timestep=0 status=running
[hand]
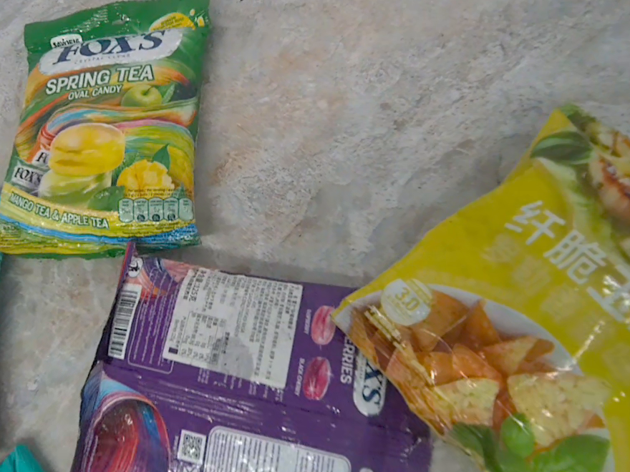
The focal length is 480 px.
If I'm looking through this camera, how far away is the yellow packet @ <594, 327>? 21.9 centimeters
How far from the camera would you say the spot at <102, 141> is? 25.5 centimeters
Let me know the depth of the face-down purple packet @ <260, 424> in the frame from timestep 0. 21.5 centimeters
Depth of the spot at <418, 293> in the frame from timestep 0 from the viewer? 22.7 centimeters
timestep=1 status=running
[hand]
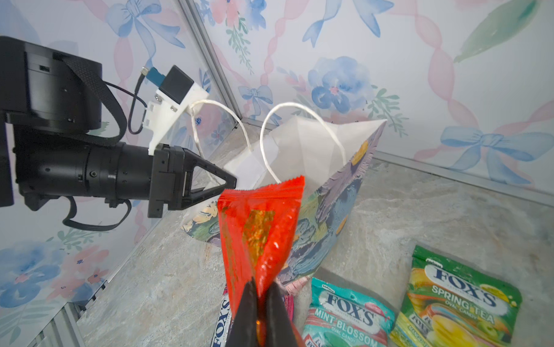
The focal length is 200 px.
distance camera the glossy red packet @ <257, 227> 9.4 centimeters
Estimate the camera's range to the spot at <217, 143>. 78.0 centimeters
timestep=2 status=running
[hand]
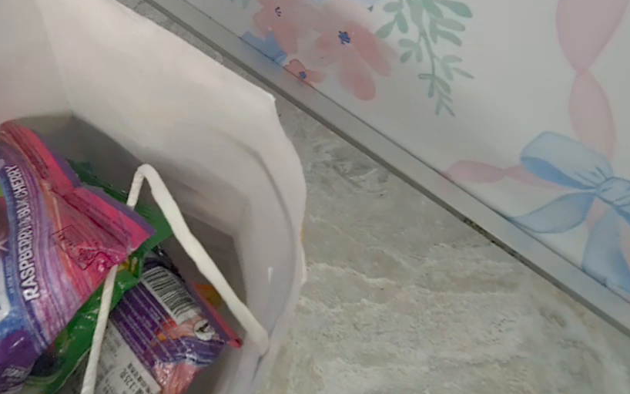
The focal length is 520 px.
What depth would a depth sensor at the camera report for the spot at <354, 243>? 45.2 centimeters
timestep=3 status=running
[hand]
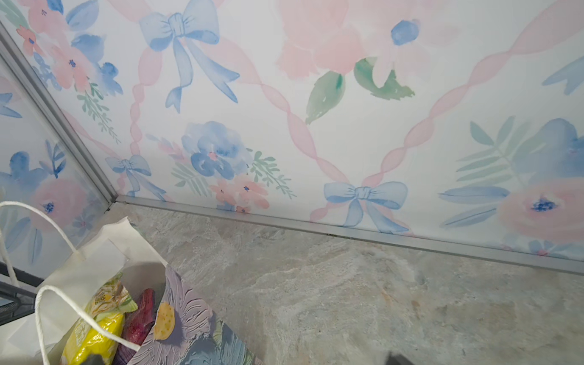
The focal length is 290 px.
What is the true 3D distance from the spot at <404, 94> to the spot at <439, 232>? 27.0 centimeters
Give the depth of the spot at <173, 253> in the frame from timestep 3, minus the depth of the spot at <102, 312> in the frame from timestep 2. 40.5 centimeters
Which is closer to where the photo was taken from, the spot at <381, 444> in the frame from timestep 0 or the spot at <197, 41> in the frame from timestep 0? the spot at <381, 444> in the frame from timestep 0
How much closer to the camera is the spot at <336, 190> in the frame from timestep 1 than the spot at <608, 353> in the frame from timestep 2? 21.9 centimeters
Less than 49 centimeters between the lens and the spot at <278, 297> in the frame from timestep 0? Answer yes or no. yes
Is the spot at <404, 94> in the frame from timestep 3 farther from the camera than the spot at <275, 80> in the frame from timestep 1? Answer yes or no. no
